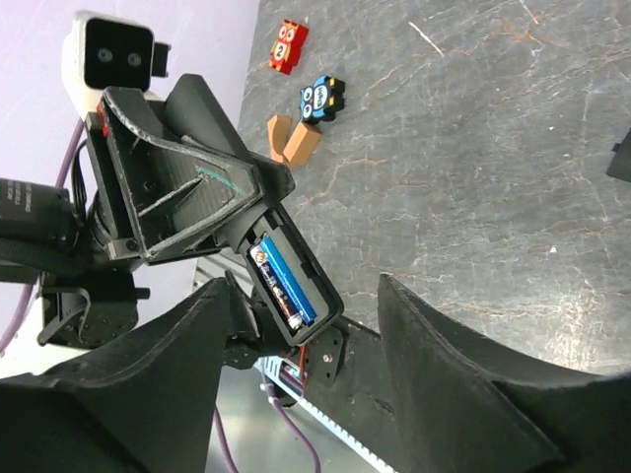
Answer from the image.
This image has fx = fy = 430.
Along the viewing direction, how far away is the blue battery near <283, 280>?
I'd say 0.191m.
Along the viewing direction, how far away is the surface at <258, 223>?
I'd say 0.198m.
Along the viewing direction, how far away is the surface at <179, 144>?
I'd say 0.208m.
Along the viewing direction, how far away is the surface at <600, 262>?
I'd say 0.305m.
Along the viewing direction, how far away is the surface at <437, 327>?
I'd say 0.097m.
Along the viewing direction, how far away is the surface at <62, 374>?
I'd say 0.065m.
